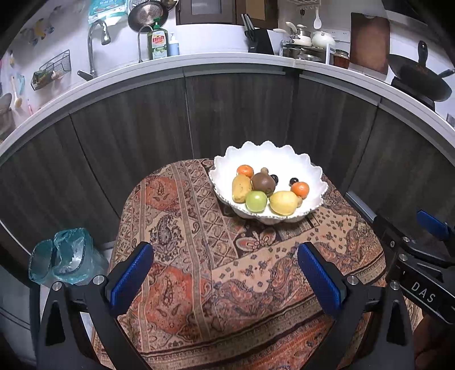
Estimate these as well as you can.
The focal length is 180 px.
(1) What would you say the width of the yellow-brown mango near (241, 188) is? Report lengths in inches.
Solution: around 1.8 in
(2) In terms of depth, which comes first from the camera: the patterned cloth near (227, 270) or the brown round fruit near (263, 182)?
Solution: the patterned cloth
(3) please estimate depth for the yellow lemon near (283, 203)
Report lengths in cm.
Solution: around 35.1 cm
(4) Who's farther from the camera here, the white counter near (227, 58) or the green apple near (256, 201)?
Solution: the white counter
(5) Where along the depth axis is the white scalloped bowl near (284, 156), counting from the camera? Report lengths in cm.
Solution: around 48.6 cm
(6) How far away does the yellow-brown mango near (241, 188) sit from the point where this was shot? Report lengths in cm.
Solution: around 40.2 cm
